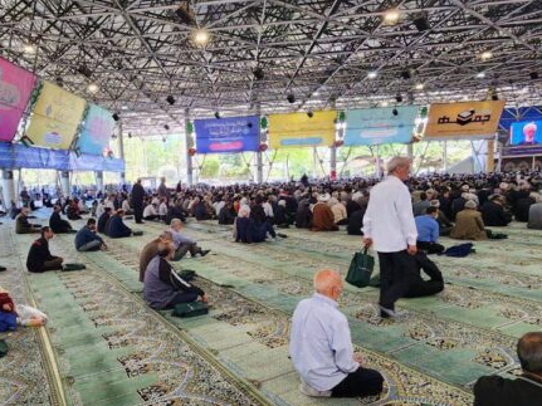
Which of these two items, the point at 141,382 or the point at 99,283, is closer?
the point at 141,382

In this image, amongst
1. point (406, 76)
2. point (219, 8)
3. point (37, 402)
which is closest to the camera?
point (37, 402)

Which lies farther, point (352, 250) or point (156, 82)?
point (156, 82)

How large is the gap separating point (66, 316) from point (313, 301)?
3012mm

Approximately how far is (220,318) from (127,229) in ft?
22.8

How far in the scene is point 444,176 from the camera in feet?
89.4

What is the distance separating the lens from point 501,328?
13.4 ft

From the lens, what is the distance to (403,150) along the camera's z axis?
46.0m

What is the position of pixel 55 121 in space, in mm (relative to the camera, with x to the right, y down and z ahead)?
(-8126, -3110, 14723)

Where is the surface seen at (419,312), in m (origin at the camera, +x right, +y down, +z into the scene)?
(1.39, 1.07, 4.46)

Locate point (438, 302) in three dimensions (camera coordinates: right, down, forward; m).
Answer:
(1.68, 1.05, 4.82)

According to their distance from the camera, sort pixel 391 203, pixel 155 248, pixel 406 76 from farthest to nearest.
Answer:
pixel 406 76, pixel 155 248, pixel 391 203

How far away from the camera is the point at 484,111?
20.5 meters

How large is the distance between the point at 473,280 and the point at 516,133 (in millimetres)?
29273

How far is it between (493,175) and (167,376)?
995 inches

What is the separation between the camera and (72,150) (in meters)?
18.0

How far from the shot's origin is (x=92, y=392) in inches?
104

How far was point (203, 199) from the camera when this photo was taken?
48.0ft

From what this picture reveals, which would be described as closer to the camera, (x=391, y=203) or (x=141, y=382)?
(x=141, y=382)

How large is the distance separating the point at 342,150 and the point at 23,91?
38.4 metres

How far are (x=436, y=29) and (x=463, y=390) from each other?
14.5m

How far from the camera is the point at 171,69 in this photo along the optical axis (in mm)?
20768

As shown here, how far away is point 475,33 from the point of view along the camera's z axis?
17.1m
